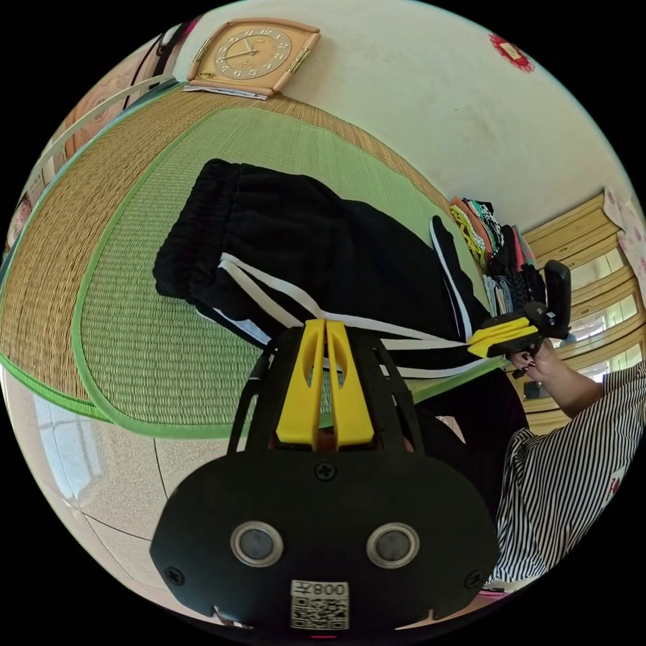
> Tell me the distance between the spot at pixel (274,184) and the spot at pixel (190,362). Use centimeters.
~23.9cm
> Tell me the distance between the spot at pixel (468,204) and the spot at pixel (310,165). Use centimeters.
~112.3cm
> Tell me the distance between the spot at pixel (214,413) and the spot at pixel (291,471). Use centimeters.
~14.9cm
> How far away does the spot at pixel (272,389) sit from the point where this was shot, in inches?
~3.1in
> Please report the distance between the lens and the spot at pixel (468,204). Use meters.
~0.829m
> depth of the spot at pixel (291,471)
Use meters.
~0.047m
